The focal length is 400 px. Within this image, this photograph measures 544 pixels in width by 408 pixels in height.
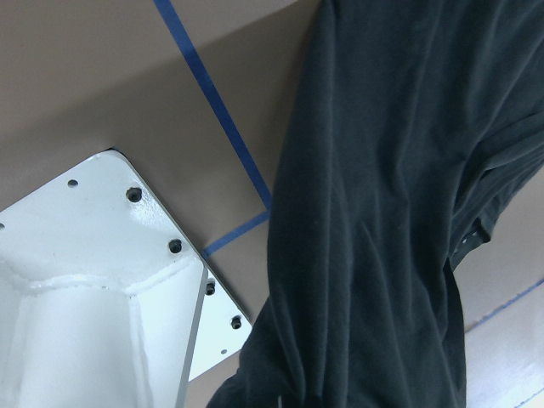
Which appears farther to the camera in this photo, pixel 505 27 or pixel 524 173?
pixel 524 173

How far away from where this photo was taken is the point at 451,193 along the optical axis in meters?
0.41

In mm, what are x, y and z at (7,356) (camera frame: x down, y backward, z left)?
(109, -283, 191)

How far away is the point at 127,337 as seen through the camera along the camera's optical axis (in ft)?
1.02

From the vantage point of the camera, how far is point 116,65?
27.3 cm

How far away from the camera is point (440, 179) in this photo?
0.41m

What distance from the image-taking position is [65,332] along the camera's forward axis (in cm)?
29.7

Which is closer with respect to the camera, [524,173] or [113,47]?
[113,47]

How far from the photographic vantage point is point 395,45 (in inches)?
12.97

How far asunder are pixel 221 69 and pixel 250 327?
0.27 m

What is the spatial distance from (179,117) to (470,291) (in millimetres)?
486

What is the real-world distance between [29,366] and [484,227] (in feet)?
1.60

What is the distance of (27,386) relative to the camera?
26.9 centimetres

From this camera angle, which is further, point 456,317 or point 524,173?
point 456,317

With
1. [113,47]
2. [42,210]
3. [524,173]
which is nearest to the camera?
[113,47]

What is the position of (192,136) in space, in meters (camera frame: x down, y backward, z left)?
(-0.056, -0.316, 0.064)

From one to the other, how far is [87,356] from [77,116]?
0.17 metres

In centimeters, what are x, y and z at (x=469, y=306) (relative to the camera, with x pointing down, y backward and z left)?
(14.9, -58.9, -29.4)

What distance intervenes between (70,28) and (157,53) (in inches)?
2.18

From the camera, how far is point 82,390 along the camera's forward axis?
0.876 ft

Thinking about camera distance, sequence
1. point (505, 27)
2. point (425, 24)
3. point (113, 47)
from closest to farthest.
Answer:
point (113, 47) → point (425, 24) → point (505, 27)

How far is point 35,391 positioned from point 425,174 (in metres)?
0.38

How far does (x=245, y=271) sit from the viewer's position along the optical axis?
0.40 metres
